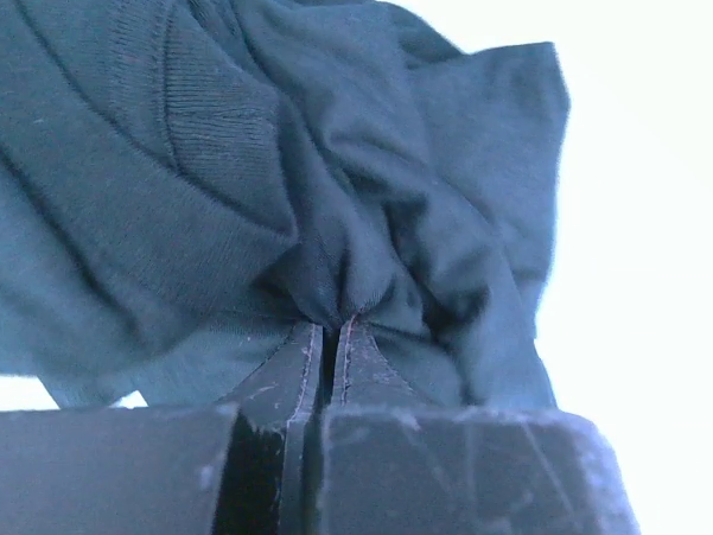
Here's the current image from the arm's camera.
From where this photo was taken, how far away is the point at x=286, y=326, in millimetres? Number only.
133
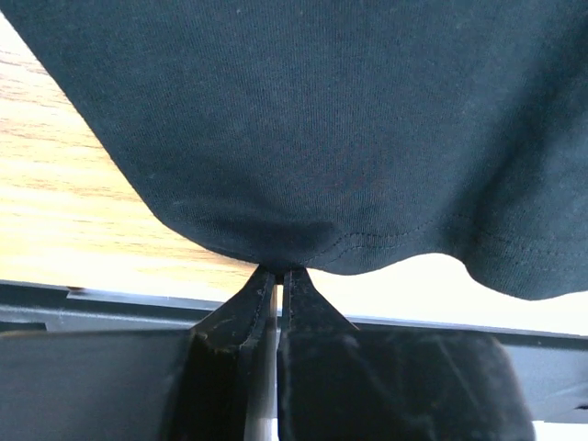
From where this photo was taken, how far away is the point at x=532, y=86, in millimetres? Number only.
91
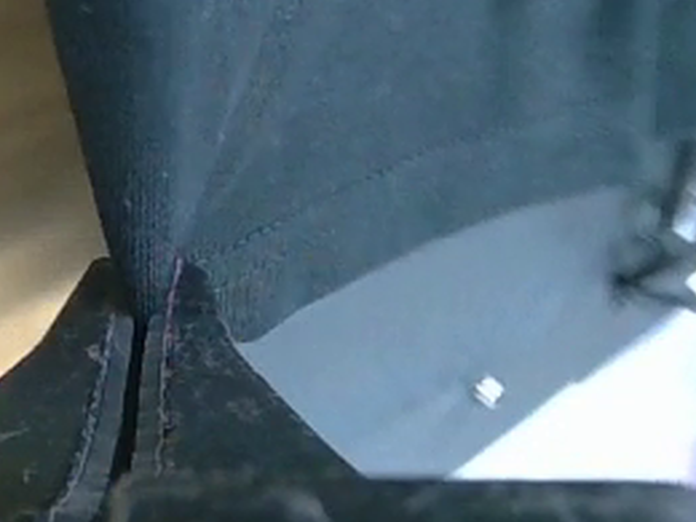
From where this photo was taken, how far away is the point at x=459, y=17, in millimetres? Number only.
202
